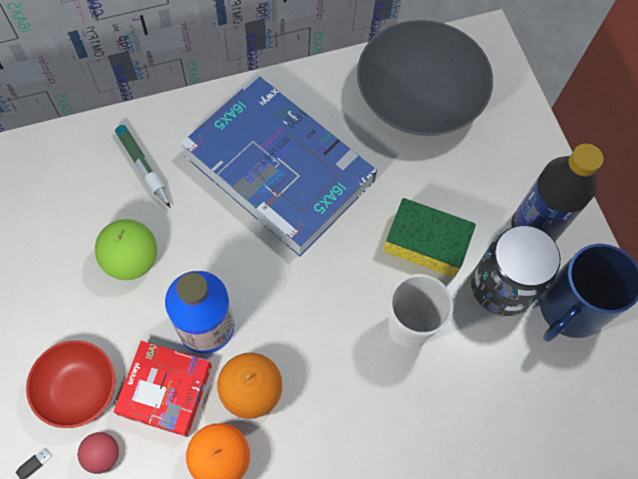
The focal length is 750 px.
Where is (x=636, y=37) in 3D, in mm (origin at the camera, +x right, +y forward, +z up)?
(460, 1115, 293)

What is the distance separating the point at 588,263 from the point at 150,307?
19.70 inches

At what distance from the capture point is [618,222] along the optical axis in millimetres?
1294

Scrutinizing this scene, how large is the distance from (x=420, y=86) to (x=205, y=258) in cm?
36.1

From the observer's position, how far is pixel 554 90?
200.9cm

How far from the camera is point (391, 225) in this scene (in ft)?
2.870

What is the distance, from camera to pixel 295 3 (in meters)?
1.374

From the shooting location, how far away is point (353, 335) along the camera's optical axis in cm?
86.2

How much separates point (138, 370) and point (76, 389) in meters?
0.077

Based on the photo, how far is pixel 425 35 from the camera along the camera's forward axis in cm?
98.7

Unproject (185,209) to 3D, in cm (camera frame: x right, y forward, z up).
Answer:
(-16.3, 91.5, 3.7)

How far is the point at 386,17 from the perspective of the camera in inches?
58.96

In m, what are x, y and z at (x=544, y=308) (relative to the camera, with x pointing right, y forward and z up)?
(0.258, 0.869, -0.079)

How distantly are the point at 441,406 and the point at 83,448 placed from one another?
0.385 m

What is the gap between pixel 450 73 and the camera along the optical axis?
0.993 m

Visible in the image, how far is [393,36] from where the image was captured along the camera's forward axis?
0.980m

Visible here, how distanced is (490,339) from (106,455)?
0.439 m
